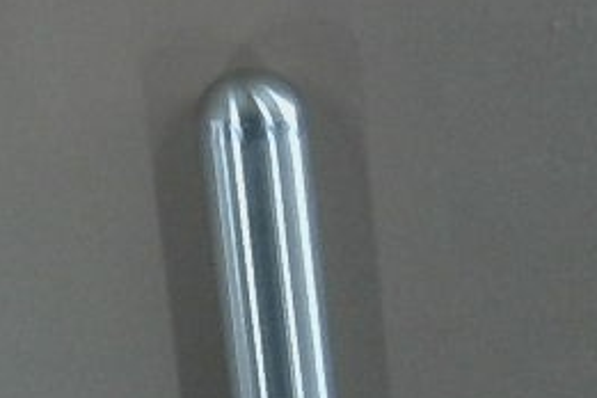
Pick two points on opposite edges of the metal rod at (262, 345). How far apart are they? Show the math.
Physical span: about 2.2 cm
Opposite edges: (229, 349), (325, 338)
Span in pixels = sqrt((325 - 229)^2 + (349 - 338)^2) = 97 px
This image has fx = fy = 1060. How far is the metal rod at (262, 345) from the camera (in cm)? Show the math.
Distance from the camera = focal length * physical span / span in pixels = 1060 * 2.2 / 97 = 24.0 cm
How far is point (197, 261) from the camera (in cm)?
24.9
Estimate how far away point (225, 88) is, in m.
0.236
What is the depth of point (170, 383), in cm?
25.8
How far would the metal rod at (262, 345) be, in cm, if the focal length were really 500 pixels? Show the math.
Distance from the camera = focal length * physical span / span in pixels = 500 * 2.2 / 97 = 11.3 cm
